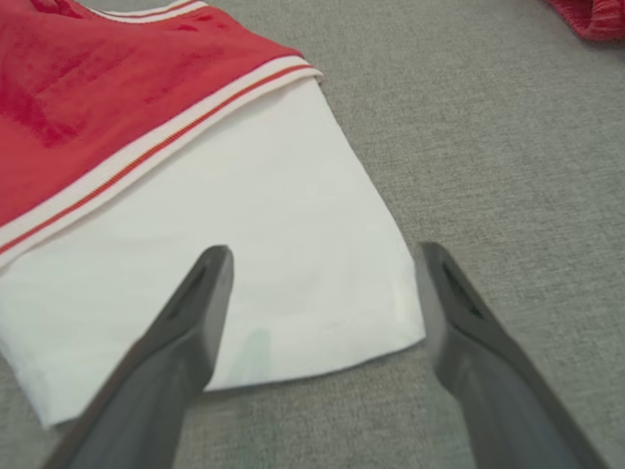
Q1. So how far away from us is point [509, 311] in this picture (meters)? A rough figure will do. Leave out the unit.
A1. 0.13

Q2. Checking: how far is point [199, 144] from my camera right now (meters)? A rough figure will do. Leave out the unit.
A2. 0.18

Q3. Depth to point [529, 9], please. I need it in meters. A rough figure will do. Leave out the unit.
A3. 0.24

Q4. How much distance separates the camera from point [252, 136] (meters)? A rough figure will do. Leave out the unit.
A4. 0.18

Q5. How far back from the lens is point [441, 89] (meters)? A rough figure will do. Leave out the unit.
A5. 0.19

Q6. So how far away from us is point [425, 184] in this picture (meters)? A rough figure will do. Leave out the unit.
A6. 0.16

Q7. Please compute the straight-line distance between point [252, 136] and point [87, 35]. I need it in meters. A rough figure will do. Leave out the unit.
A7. 0.08

